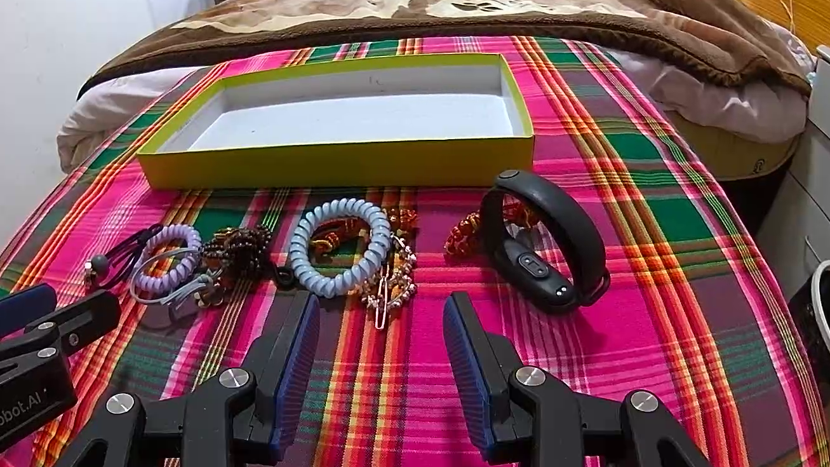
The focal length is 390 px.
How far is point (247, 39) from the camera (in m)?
0.655
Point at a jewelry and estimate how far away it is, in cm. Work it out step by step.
Pixel: (326, 287)
Edges: (295, 275), (385, 214)
Apparent size = sqrt((385 - 295)^2 + (275 - 214)^2) = 109 px
Real size ≈ 5.2 cm
Distance from the camera = focal length * real size / apparent size = 390 * 5.2 / 109 = 18.6 cm
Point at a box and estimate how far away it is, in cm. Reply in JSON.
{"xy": [446, 117], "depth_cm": 29.5}
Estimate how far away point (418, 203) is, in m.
0.222
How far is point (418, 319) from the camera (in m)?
0.163
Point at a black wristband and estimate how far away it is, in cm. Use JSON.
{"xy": [545, 287], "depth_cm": 15.6}
